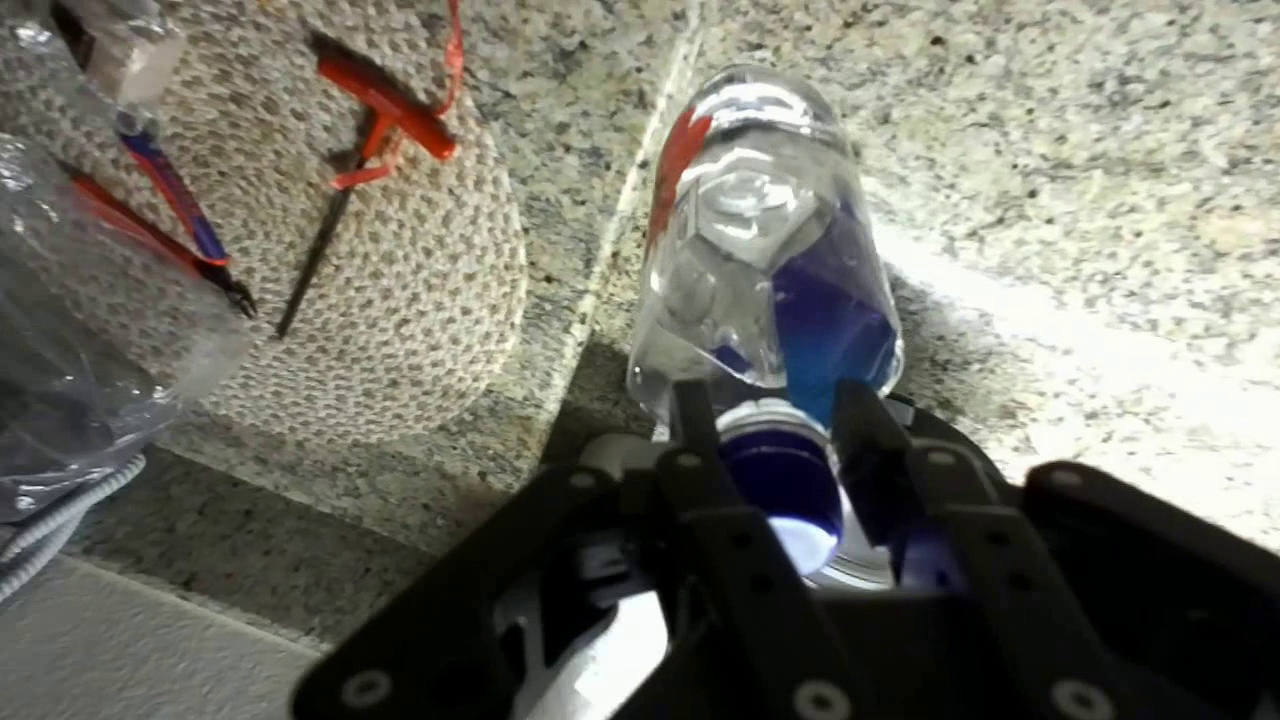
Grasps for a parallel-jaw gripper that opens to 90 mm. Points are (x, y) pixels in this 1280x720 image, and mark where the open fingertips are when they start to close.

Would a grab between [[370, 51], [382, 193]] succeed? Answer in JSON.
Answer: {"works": true}

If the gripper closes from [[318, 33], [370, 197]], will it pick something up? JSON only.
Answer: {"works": true}

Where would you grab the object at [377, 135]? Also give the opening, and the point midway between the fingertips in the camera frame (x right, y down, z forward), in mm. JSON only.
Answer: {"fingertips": [[368, 43], [395, 192]], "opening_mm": 82, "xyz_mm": [-142, -130, 399]}

